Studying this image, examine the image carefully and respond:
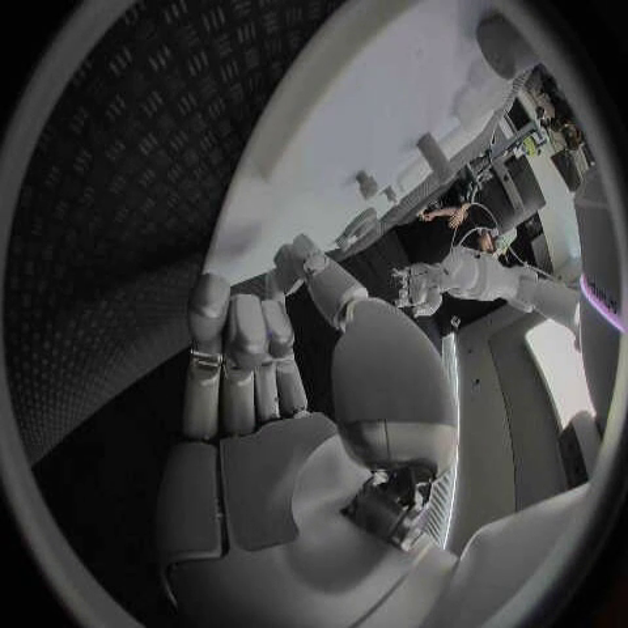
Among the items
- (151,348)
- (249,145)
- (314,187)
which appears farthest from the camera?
(151,348)

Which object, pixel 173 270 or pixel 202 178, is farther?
pixel 173 270

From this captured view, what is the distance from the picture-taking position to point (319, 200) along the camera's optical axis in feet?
0.442

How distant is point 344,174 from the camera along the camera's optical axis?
0.096 metres

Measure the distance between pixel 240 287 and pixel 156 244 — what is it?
13.4cm

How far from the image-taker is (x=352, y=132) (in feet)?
0.213

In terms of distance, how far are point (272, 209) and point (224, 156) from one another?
4.9 cm

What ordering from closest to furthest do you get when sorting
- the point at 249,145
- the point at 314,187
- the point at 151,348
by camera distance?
the point at 249,145 < the point at 314,187 < the point at 151,348

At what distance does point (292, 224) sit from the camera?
14.3 cm

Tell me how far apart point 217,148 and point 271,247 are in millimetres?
105

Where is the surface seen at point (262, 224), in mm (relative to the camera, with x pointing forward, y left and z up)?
(114, 33, 50)

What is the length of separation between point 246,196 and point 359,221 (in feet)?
0.670

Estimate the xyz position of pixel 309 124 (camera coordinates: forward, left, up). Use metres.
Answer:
(0.050, 0.000, 0.055)

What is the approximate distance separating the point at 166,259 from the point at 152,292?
0.092 feet

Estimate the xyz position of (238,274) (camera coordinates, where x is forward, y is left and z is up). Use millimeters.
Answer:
(162, 69, 31)

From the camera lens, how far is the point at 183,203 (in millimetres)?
65

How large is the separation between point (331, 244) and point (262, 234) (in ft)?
0.624

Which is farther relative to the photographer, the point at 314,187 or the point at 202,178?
the point at 314,187

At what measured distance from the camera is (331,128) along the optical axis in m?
0.057

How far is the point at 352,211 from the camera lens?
0.690 ft

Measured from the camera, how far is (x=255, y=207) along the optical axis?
94 mm

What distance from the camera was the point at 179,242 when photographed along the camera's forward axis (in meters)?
0.081
